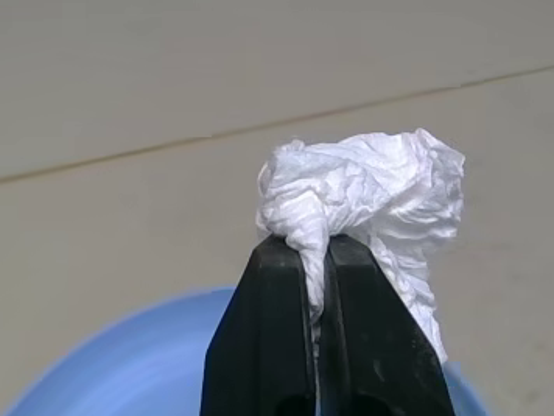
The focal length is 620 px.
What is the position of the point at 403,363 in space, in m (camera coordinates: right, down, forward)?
(0.018, 0.022, 0.085)

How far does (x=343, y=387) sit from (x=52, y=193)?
1.129 feet

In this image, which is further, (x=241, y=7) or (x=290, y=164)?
(x=241, y=7)

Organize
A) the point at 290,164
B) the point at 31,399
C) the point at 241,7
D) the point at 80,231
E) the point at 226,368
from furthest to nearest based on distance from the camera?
the point at 241,7 → the point at 80,231 → the point at 31,399 → the point at 290,164 → the point at 226,368

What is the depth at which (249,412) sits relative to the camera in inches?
3.07

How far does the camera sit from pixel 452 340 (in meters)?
0.275

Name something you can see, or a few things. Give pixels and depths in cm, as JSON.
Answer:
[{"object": "crumpled white tissue wad", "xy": [368, 197], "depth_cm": 12.3}]

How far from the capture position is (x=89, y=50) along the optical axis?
1.789 ft

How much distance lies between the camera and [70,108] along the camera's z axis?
1.547 ft

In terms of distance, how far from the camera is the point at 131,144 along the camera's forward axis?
423 mm

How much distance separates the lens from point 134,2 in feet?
2.029

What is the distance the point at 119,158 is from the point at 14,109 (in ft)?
0.427

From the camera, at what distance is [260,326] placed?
0.302 ft

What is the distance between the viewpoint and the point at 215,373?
85 millimetres

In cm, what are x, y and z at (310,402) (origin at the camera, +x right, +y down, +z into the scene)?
(0.4, 2.6, 8.1)

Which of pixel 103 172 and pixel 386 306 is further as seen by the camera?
pixel 103 172

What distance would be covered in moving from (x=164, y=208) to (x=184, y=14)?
284 millimetres

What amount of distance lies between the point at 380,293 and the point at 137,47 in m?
0.488
